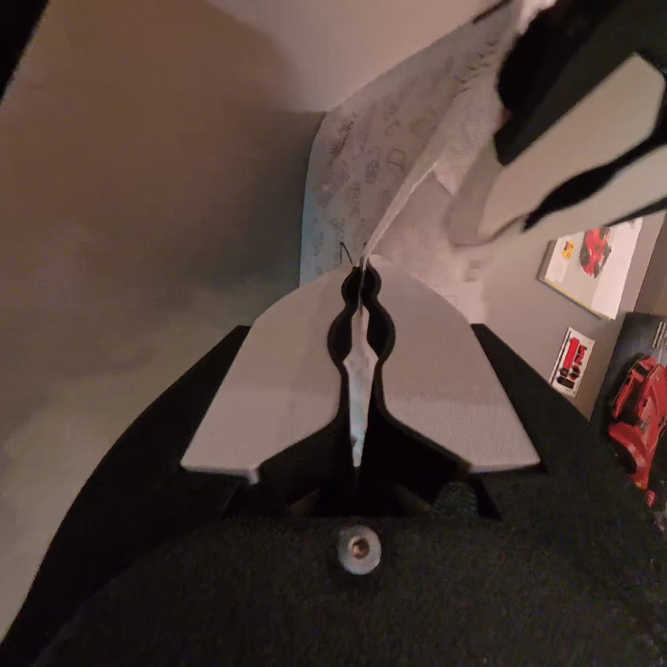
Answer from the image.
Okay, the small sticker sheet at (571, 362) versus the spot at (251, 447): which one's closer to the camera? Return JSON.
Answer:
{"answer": "spot at (251, 447)"}
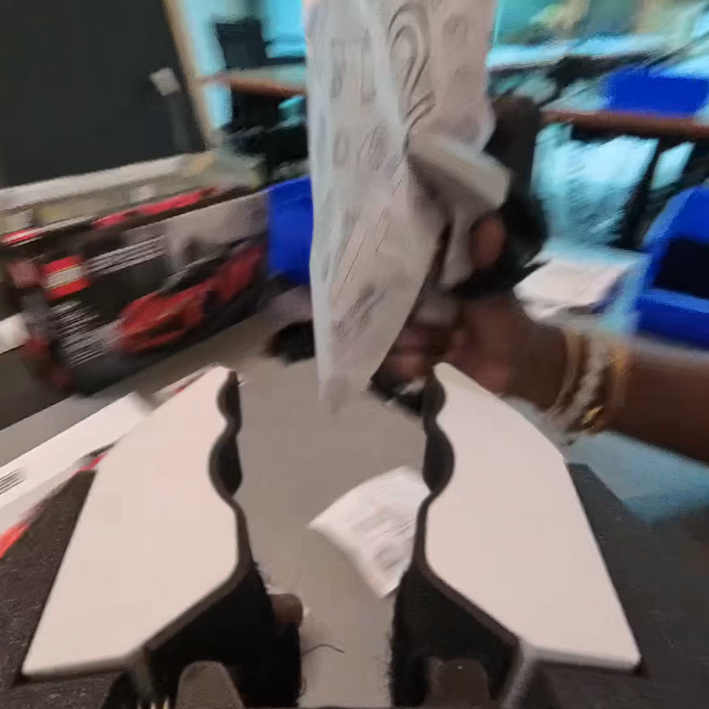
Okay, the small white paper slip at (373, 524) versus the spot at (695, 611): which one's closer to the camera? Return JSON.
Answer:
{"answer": "spot at (695, 611)"}
